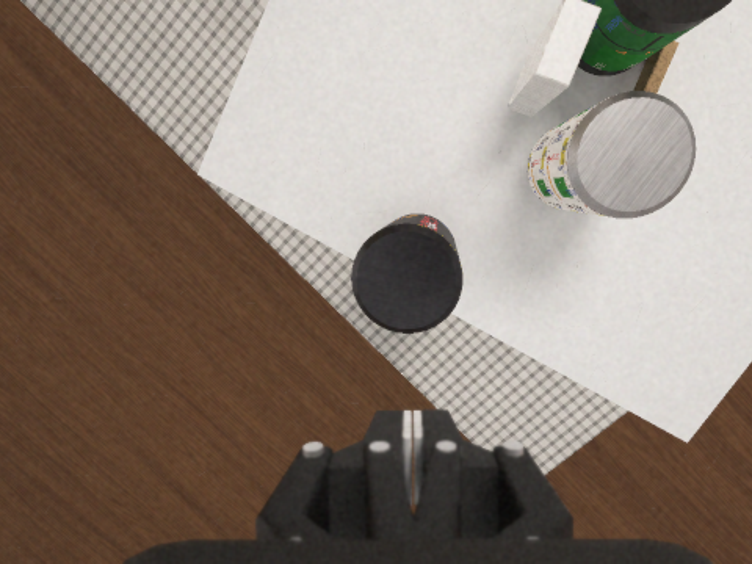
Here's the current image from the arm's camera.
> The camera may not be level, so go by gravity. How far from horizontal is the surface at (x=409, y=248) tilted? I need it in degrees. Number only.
0
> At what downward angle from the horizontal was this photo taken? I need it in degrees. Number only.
76
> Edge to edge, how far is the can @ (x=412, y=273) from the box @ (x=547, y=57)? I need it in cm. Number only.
10.1
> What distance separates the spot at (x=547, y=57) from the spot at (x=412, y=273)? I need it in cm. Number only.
13.9
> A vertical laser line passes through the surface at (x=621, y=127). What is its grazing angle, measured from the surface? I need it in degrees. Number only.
90
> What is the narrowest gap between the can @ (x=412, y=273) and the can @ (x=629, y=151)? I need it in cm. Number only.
7.3
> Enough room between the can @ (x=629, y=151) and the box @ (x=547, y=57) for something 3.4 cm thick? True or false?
False.
